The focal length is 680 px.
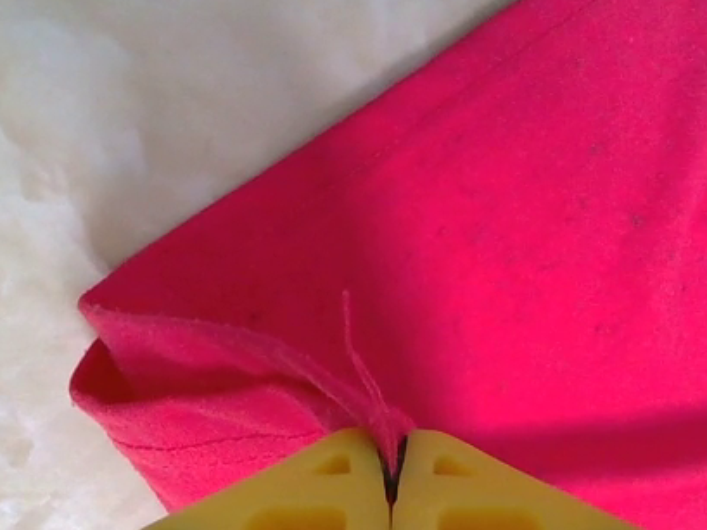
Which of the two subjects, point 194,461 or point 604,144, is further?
point 604,144

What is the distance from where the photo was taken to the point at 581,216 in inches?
8.28

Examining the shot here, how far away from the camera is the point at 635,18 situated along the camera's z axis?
20.7cm

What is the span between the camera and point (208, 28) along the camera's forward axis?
6.28 inches

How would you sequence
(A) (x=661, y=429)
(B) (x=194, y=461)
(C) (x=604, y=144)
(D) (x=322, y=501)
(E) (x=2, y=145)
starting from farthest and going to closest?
(A) (x=661, y=429) > (C) (x=604, y=144) > (B) (x=194, y=461) > (E) (x=2, y=145) > (D) (x=322, y=501)

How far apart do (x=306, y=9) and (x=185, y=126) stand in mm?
43

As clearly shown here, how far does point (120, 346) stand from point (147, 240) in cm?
2.5

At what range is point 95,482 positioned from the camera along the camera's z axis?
0.542 feet

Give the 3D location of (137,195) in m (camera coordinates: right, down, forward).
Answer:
(-0.050, -0.016, 0.159)

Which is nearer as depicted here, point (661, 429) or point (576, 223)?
point (576, 223)

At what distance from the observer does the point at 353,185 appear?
0.180 meters

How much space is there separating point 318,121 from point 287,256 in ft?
0.117

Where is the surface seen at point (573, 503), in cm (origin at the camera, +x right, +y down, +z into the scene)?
(2.4, 2.5, 7.3)

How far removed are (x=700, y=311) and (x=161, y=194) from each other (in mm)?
187

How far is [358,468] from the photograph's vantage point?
3.25 inches

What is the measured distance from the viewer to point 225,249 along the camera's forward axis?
170 mm

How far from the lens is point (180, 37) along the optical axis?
15.7 cm

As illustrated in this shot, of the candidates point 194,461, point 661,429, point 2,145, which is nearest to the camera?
point 2,145

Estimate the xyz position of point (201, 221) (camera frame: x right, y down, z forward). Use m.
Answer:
(-0.037, -0.011, 0.166)

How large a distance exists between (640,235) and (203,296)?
0.464ft

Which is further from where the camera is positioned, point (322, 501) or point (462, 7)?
point (462, 7)

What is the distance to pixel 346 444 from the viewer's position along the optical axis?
8.8 centimetres

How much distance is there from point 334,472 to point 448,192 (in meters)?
0.121
